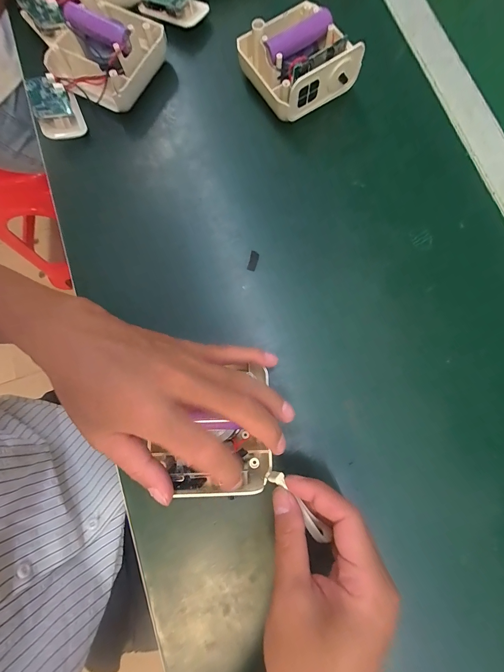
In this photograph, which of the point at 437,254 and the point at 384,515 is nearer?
the point at 384,515

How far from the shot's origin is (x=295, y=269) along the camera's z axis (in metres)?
0.284

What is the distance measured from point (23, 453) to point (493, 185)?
50.7 centimetres

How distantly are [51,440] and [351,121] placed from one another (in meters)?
0.483

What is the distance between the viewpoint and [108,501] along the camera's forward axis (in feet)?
1.126

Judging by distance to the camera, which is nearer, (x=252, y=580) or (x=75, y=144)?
(x=252, y=580)

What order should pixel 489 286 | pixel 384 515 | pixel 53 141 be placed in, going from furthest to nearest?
pixel 53 141 > pixel 489 286 > pixel 384 515

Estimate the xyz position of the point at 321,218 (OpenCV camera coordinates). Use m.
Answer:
(0.067, -0.114, 0.294)

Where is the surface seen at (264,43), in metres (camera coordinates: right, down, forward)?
(0.011, -0.273, 0.282)

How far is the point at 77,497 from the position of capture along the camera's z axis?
1.107 ft

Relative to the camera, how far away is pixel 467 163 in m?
0.297

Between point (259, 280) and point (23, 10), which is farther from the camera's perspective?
point (23, 10)

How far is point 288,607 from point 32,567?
0.770 feet

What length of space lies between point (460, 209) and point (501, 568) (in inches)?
11.97

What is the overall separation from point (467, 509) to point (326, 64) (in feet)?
1.286

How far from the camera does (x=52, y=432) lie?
1.201ft

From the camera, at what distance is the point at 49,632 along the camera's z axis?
24.9 centimetres

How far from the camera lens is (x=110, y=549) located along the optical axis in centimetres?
32.2

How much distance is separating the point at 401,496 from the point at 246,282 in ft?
0.732

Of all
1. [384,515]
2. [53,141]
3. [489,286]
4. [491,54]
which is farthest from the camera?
[491,54]

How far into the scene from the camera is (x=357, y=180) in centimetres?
29.4

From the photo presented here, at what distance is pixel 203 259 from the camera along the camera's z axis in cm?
29.1

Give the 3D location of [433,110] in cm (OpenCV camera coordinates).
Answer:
(18.5, -22.9, 30.8)
